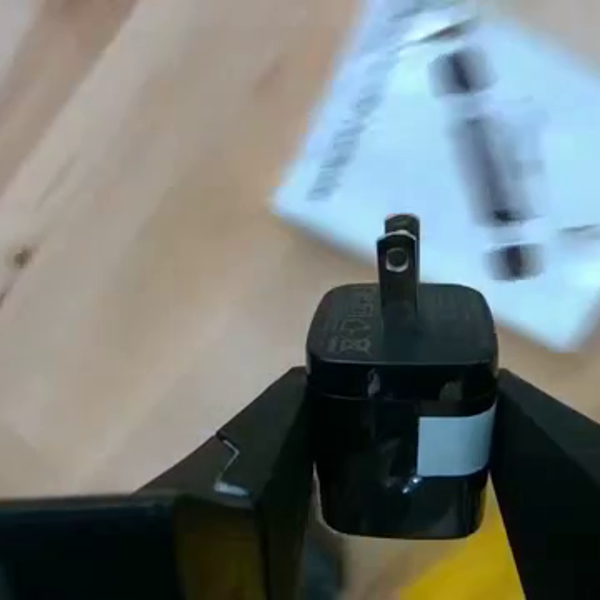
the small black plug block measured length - 2.3 inches
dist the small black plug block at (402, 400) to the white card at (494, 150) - 4.5 inches
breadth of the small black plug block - 1.2 inches
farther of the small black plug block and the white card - the white card
